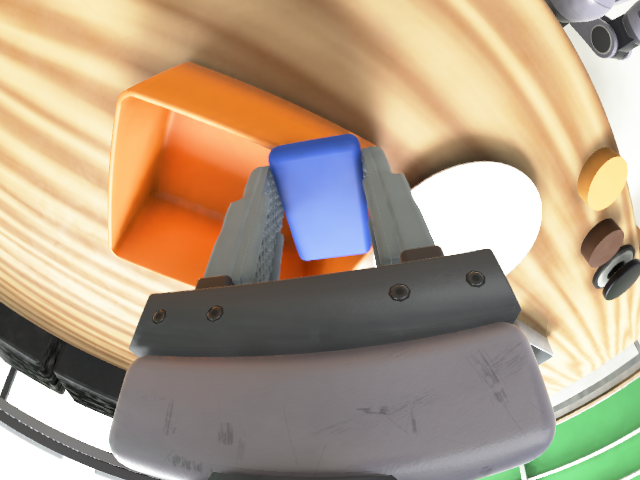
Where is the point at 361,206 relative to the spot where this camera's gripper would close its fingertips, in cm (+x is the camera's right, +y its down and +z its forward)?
(2.2, 1.4, 0.2)

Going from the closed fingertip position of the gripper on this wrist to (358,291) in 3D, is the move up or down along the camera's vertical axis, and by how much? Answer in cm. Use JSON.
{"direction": "down", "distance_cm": 4.2}

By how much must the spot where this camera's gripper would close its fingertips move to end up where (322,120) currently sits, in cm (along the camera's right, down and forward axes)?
(0.2, -5.9, 6.1)

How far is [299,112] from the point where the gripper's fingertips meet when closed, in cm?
8.0

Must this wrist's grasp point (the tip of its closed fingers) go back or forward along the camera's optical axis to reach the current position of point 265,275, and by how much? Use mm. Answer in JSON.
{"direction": "back", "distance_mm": 39}

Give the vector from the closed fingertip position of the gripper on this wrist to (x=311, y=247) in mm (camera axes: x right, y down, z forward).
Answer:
(-5, 35, 22)

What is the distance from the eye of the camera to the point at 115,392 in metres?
0.66

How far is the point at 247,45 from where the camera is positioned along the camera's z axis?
0.18 metres

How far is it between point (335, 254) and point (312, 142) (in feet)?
0.23

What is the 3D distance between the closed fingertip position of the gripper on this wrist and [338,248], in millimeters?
44

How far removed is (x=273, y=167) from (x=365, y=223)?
0.06 metres

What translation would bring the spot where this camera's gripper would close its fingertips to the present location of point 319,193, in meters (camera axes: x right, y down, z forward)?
(0.000, 0.008, -0.003)

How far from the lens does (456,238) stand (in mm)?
301

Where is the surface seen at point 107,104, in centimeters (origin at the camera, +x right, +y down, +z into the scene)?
(-19.0, -12.1, 19.8)

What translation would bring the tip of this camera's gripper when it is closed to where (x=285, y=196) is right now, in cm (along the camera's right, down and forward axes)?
(-1.7, 0.9, -0.2)

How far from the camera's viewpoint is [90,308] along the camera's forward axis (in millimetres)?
417

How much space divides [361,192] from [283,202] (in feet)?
0.13

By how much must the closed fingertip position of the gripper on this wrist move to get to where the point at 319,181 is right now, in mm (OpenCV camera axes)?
(0, 3, -8)

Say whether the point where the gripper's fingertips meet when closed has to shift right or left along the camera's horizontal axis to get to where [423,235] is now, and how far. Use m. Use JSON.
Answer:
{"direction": "right", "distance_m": 0.031}

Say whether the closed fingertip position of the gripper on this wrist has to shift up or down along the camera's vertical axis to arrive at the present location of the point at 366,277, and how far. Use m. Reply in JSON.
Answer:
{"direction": "down", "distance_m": 0.040}
